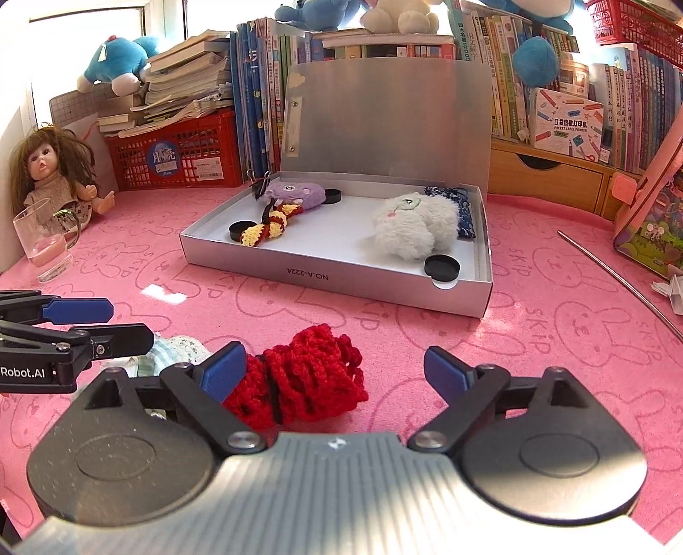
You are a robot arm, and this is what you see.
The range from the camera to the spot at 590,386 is 17 cm.
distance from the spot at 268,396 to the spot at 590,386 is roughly 22 cm
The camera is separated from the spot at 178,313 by 26 cm.
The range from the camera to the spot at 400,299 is 25 cm.
